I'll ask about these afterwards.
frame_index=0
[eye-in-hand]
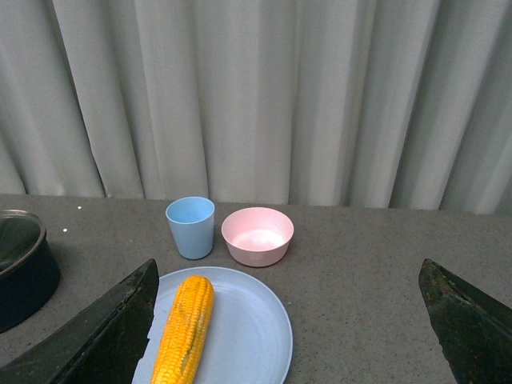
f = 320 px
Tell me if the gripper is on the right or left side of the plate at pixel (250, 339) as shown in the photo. right
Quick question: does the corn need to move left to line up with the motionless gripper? no
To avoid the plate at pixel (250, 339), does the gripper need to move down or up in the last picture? up
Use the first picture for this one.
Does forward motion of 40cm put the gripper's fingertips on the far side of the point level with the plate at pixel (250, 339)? yes
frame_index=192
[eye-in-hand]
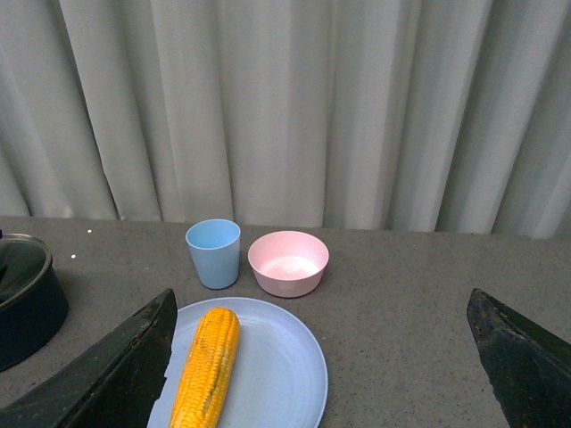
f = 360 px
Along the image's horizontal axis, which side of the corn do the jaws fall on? right
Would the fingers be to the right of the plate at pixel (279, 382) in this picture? yes
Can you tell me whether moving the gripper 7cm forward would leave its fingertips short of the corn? yes
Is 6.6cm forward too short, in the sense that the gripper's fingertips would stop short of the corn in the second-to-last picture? yes
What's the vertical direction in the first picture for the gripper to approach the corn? down
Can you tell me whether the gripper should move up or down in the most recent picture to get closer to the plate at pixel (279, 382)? down
